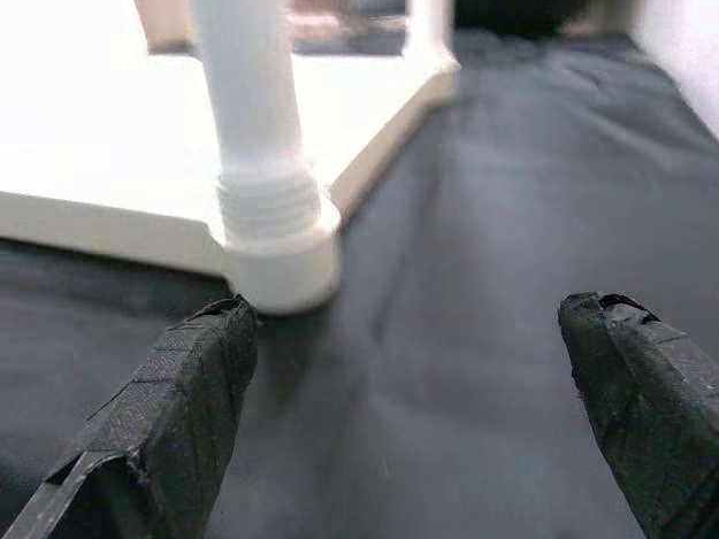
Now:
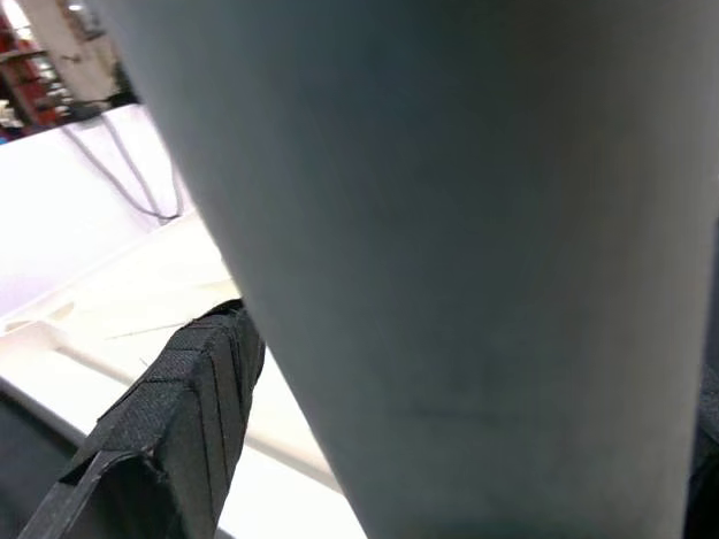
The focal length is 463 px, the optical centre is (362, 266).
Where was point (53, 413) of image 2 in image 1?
out of view
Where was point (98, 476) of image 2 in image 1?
on the gripper
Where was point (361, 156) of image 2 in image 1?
out of view
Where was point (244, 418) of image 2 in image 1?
on the gripper
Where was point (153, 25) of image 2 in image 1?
out of view
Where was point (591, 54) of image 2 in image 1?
out of view
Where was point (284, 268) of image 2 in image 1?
out of view
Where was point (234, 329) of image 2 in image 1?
on the gripper
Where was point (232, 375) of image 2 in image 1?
on the gripper
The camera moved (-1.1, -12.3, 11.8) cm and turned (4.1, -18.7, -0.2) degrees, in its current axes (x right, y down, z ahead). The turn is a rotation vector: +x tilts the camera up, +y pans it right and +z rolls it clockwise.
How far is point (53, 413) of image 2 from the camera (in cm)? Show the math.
In image 1: out of view, so can't triangulate
Depth by eye ≈ 25.6 cm
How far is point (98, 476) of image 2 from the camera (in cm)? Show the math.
In image 1: it moves with the camera, so can't triangulate
Depth by eye ≈ 5.6 cm
